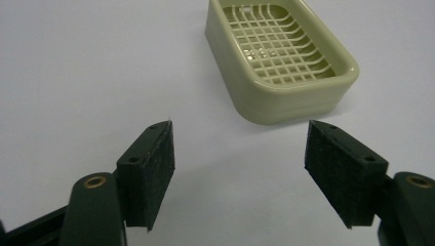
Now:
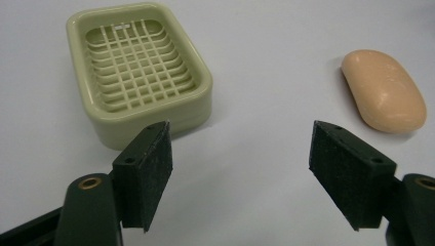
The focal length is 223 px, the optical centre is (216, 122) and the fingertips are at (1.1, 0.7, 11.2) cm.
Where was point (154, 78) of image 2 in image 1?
[288, 60]
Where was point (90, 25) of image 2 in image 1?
[225, 3]
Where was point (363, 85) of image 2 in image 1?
out of view
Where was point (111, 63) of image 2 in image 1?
[245, 40]
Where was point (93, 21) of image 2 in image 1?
[227, 0]
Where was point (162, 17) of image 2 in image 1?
[290, 4]
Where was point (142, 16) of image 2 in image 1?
[268, 1]
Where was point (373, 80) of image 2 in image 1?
out of view
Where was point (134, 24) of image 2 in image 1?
[261, 7]
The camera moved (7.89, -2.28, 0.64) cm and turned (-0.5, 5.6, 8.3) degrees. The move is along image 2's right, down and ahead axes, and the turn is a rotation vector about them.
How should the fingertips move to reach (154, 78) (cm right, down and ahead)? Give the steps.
Same point in image 1: (288, 60)
Lens distortion: small
Without the rotation = (288, 60) rotated by (0.5, -5.6, -8.3) degrees = (255, 51)
Shift in x = 255 − 154 = 101 px
Pixels from centre = 255 − 216 = 39 px
Depth = (focal length × move right − pixels from centre × move ahead) / shift = (223 × 7.89 − 39 × 0.64) / 101 = (1759.47 − 24.96) / 101 = 1734.51 / 101 = 17.2 cm
Right of the camera = (x − centre x) × depth / focal length = (154 − 216) × 17.2 / 223 = -4.8 cm
Down from the camera = (y − centre y) × depth / focal length = (78 − 122) × 17.2 / 223 = -3.4 cm
Offset = (right, down, depth) − fingertips = (-4.8, -3.4, 17.2) − (1.1, 0.7, 11.2) = (-5.9, -4.1, 6.0) cm
If I closed now, would that point be between the fingertips? no
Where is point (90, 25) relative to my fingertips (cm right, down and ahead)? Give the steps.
Same point in image 1: (225, 3)
Lens distortion: small
Without the rotation = (225, 3) rotated by (0.5, -5.6, -8.3) degrees = (186, 1)
Shift in x = 186 − 90 = 96 px
Pixels from centre = 186 − 216 = -30 px
Depth = (focal length × move right − pixels from centre × move ahead) / shift = (223 × 7.89 − (-30) × 0.64) / 96 = (1759.47 − (-19.2)) / 96 = 1778.67 / 96 = 18.5 cm
Right of the camera ≈ -10.6 cm
Down from the camera ≈ -8.2 cm
Offset = (right, down, depth) − fingertips = (-10.6, -8.2, 18.5) − (1.1, 0.7, 11.2) = (-11.7, -8.9, 7.3) cm
If I closed now, would that point be between the fingertips? no
